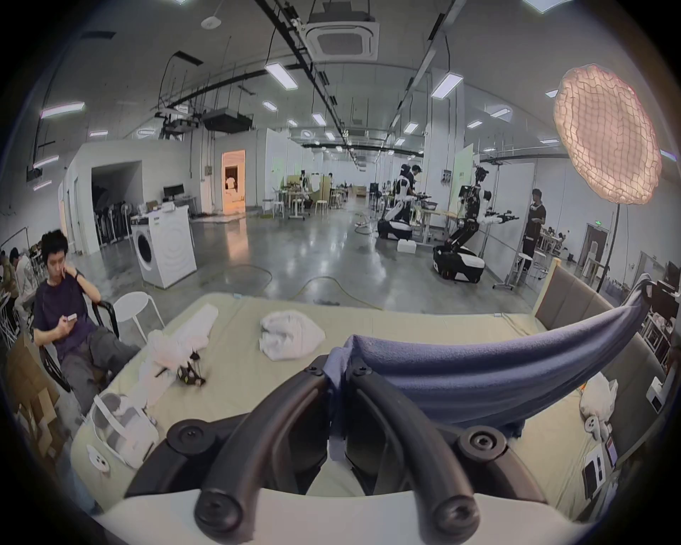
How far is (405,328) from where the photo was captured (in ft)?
2.67

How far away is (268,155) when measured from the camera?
18.183 ft

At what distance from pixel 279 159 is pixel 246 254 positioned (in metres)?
4.91

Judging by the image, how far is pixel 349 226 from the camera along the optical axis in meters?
4.67

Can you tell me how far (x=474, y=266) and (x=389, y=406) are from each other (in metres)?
2.76

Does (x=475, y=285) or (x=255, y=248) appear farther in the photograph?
(x=255, y=248)

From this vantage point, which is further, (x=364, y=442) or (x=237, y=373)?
(x=237, y=373)

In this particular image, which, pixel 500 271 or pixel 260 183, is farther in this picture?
pixel 260 183

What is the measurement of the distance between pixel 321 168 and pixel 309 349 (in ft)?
22.22

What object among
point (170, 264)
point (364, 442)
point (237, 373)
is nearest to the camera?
point (364, 442)

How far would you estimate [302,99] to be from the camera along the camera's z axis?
4664 millimetres

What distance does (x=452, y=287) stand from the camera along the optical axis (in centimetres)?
222.1

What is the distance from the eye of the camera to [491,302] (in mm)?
1907

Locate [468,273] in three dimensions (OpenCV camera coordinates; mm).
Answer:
(1646, 1, 2264)

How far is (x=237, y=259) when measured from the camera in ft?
8.53

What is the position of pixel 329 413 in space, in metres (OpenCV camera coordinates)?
(-0.006, 0.073, 0.087)

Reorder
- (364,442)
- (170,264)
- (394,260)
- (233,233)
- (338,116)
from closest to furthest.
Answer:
(364,442) → (170,264) → (394,260) → (233,233) → (338,116)

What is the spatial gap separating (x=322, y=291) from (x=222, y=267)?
1425 millimetres

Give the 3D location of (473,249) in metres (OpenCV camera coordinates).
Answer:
(2.522, -0.444, 3.269)

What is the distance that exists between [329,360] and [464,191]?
2.82 m

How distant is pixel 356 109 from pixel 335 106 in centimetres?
75.1

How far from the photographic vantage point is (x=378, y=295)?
197.1 cm

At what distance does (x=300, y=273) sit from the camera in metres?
2.33
